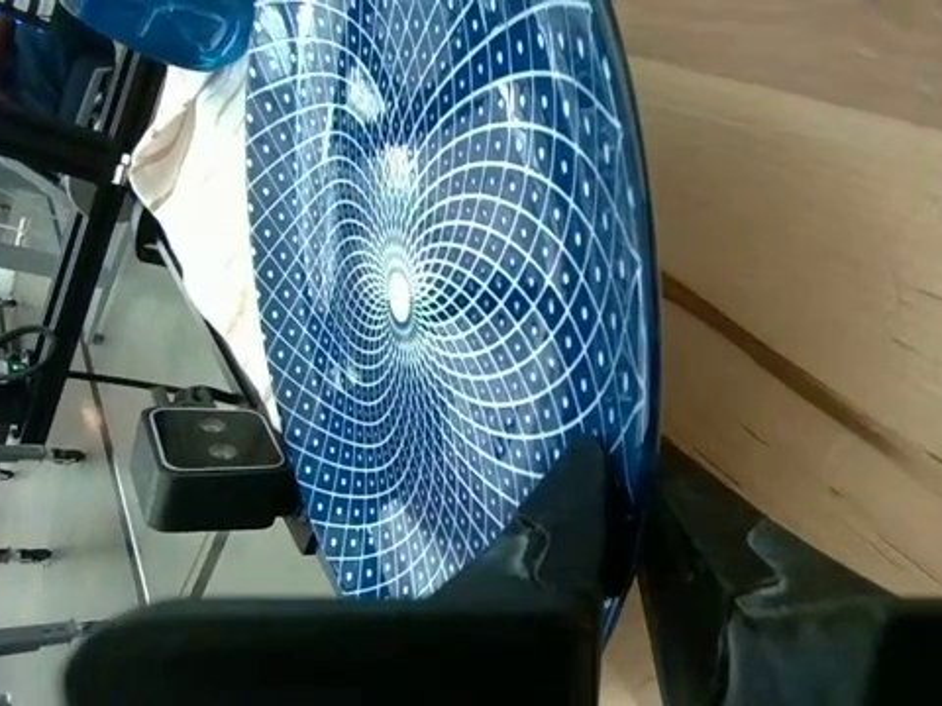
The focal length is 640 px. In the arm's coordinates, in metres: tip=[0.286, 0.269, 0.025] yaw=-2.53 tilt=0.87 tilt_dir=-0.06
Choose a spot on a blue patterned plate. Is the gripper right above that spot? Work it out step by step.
Blue patterned plate: at (409, 275)
Spot straight below the gripper: (736, 454)
Offset right in the image ≈ -0.085 m
Offset up in the image ≈ 0.049 m
Image right, in the arm's axes = (cos(yaw), sin(yaw)) = (cos(-2.53), sin(-2.53)) = (-0.819, -0.574)
Image up, in the arm's axes = (-sin(yaw), cos(yaw)) = (0.574, -0.819)
Move = offset right * image right + offset up * image up = -0.085 * (-0.819, -0.574) + 0.049 * (0.574, -0.819) = (0.098, 0.009) m
New position = tip + move = (0.286, 0.269) + (0.098, 0.009) = (0.384, 0.278) m
Length of the move = sqrt(0.098^2 + 0.009^2) = 0.098 m
Lined up (within 0.02 m)? 0.098 >= 0.02, so no
